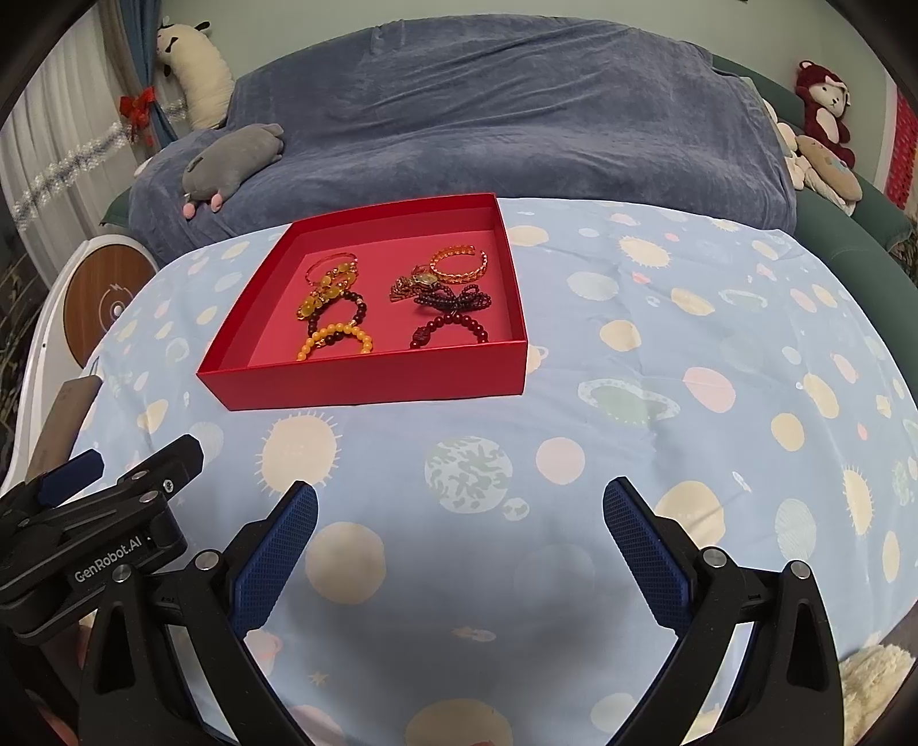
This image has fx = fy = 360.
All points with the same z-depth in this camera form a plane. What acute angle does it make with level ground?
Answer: 41°
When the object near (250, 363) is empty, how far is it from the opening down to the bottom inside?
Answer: 47 mm
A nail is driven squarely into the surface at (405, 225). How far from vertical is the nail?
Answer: 85°
